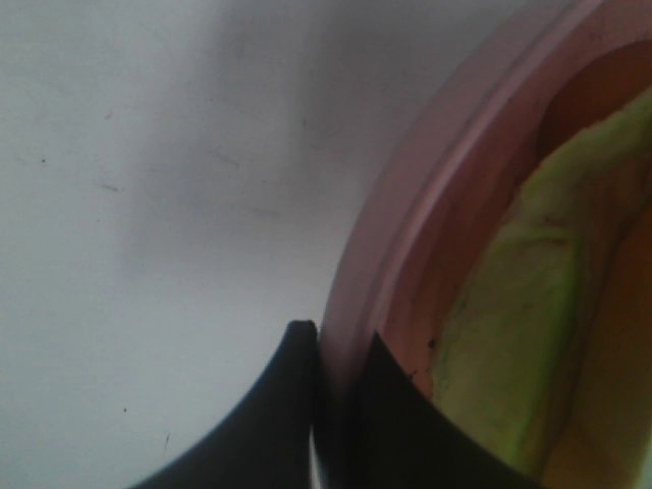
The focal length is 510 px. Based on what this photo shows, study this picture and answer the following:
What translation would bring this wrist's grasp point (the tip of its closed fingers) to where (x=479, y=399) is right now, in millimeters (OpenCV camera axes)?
(37, 11, 4)

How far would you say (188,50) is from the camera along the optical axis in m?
0.18

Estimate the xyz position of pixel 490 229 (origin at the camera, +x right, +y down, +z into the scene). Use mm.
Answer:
(38, 1, 118)

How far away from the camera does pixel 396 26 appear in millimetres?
198

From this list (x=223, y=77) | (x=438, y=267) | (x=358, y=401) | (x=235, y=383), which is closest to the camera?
(x=358, y=401)

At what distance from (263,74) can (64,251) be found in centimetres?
9.8

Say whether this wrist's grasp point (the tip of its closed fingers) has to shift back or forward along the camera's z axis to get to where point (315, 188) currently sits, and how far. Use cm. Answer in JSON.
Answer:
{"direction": "forward", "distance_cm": 8.9}

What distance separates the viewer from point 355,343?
0.10m

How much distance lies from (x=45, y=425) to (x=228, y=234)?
109 millimetres

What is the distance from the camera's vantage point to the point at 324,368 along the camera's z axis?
4.01 inches

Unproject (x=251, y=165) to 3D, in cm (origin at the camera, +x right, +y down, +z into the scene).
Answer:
(-2.9, -2.3, 19.9)

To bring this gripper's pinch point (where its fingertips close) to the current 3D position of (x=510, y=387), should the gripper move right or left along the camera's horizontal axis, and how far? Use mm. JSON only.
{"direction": "right", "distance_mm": 44}

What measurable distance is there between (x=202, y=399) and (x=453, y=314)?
14.7cm

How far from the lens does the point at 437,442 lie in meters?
0.07

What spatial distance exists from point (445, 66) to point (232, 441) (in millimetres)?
179

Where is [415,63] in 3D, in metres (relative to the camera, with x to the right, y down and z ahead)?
(0.036, -0.065, 0.205)

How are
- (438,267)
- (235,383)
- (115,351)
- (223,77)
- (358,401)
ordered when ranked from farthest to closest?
(235,383) → (115,351) → (223,77) → (438,267) → (358,401)

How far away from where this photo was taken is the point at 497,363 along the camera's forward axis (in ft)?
0.40

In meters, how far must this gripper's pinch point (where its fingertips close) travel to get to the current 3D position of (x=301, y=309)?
0.11

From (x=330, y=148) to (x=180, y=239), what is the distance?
0.07 meters

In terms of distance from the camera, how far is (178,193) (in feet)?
0.64

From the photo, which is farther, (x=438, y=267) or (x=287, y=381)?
(x=438, y=267)

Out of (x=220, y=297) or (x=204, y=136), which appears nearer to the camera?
(x=204, y=136)

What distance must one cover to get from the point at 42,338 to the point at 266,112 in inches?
4.82

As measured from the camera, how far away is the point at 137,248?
0.20 m

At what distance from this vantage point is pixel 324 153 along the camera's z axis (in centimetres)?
20.6
